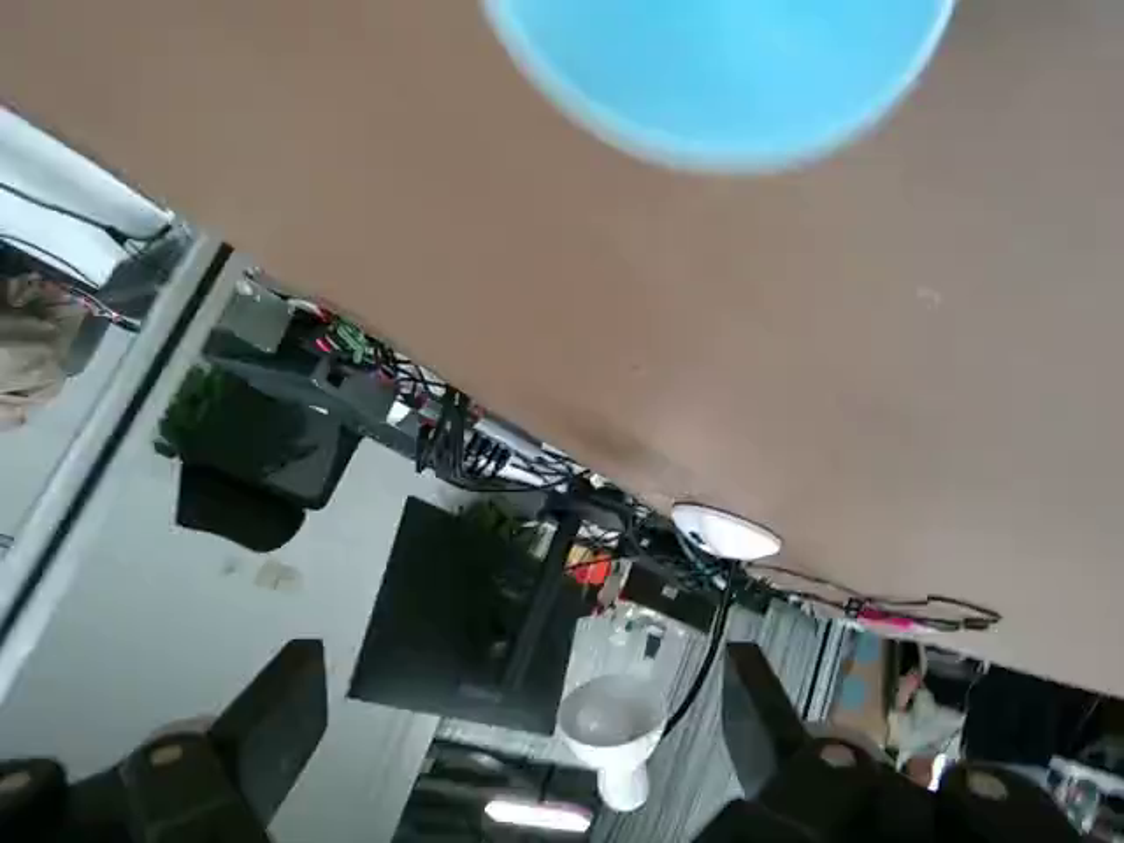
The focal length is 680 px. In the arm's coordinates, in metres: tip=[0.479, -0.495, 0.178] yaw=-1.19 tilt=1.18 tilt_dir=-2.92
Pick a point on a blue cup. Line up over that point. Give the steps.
Blue cup: at (756, 86)
Where the gripper would land: (731, 138)
Offset right in the picture ≈ 0.002 m
Offset up in the picture ≈ 0.007 m
Picture right, in the arm's axes = (cos(yaw), sin(yaw)) = (cos(-1.19), sin(-1.19)) = (0.372, -0.928)
Picture up, in the arm's axes = (-sin(yaw), cos(yaw)) = (0.928, 0.372)
Move = offset right × picture right + offset up × picture up = 0.002 × (0.372, -0.928) + 0.007 × (0.928, 0.372) = (0.007, 0.001) m
New position = tip + move = (0.479, -0.495) + (0.007, 0.001) = (0.486, -0.494) m
Distance to move = √(0.007² + 0.001²) = 0.007 m
Lined up to begin with (within 0.02 m)? 0.007 < 0.02, so yes
